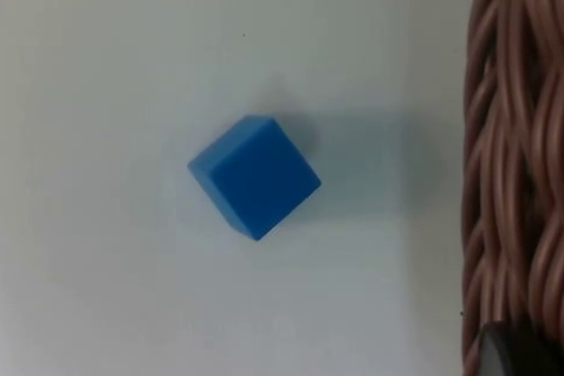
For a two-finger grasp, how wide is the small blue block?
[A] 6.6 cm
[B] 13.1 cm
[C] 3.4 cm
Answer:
C
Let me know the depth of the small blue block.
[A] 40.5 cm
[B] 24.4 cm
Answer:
B
